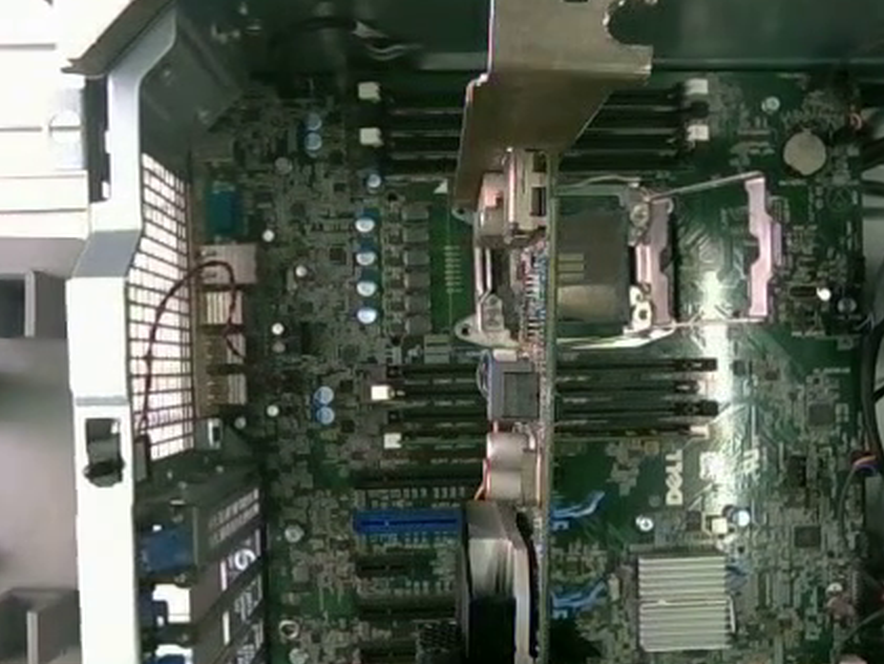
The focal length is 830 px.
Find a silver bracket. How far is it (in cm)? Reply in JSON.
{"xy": [557, 64], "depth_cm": 11.4}
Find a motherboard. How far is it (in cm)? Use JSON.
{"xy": [706, 272], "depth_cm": 38.8}
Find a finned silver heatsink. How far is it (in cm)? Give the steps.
Pixel: (683, 587)
Edges: (681, 556), (685, 651)
Size in pixels = sqrt((685 - 681)^2 + (651 - 556)^2) = 95 px
True size: about 4.5 cm
Distance from the camera = focal length * true size / size in pixels = 830 * 4.5 / 95 = 39.3 cm
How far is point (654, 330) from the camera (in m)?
0.39
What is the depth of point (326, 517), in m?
0.39
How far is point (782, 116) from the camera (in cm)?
38.6
